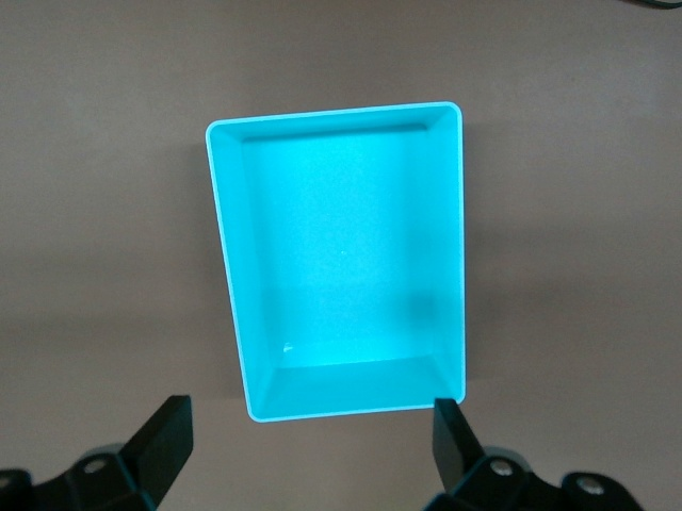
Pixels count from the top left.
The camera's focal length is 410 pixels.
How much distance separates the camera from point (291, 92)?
about 414 mm
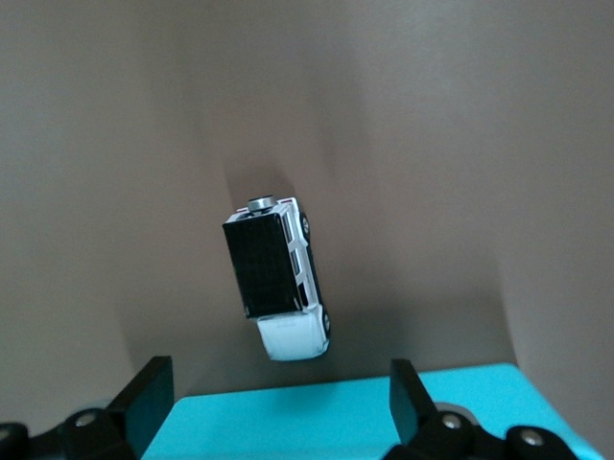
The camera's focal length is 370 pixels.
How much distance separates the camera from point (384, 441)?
about 171 mm
